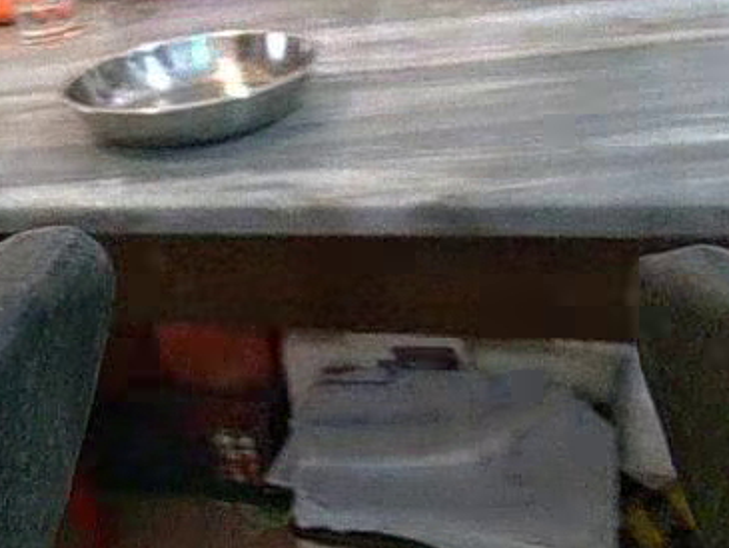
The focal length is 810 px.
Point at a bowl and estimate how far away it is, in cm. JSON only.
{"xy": [186, 85], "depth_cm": 51.4}
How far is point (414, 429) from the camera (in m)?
0.855
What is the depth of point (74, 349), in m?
0.087
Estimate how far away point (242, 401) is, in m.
1.073
